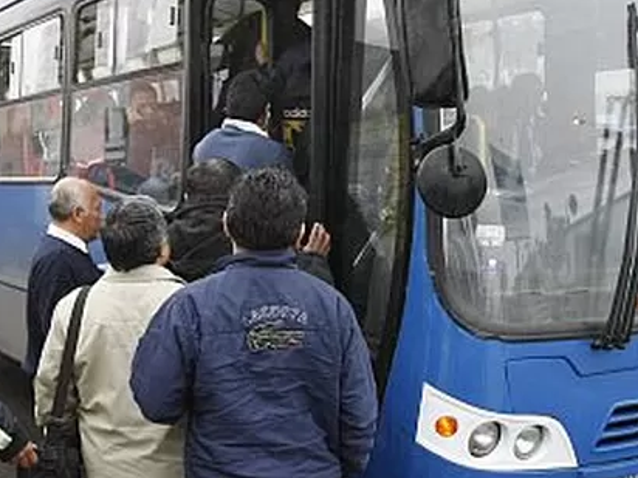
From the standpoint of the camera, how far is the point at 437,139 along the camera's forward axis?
10.6 ft

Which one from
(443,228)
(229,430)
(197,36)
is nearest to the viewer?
(229,430)

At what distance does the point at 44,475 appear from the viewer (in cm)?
320

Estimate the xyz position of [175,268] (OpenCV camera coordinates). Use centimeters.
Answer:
(-56, 12, 385)

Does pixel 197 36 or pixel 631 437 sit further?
pixel 197 36

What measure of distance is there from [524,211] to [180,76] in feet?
6.44

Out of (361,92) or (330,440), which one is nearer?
(330,440)

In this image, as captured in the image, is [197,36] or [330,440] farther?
[197,36]

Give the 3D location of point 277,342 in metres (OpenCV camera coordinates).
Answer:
(-0.11, 0.28, 2.71)

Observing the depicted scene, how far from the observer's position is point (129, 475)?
3.18 meters

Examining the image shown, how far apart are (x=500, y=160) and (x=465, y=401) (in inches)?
34.2

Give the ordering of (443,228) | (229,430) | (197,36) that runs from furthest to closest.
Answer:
(197,36)
(443,228)
(229,430)

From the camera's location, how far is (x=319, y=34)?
3770 mm

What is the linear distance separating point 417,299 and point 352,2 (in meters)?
1.16

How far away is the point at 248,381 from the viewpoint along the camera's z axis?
2713 mm

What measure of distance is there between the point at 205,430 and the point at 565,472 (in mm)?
1454

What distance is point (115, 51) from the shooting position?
5.54 meters

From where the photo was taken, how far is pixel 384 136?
3.67m

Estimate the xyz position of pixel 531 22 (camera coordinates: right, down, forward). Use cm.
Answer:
(78, -80, 370)

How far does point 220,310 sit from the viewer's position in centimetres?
272

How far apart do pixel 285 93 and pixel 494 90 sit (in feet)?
4.00

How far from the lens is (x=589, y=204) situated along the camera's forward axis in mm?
3724

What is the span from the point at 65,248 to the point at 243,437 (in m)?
1.57
